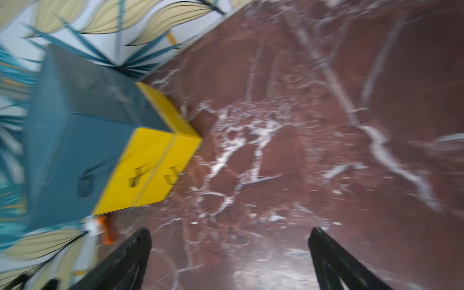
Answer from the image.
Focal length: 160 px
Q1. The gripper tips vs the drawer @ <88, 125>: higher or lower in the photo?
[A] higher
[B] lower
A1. B

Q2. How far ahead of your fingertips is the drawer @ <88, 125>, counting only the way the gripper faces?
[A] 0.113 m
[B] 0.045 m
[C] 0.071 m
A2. A

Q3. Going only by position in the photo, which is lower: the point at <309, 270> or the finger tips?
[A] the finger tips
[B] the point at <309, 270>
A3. B

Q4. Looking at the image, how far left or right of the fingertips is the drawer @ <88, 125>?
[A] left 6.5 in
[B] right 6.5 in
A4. A

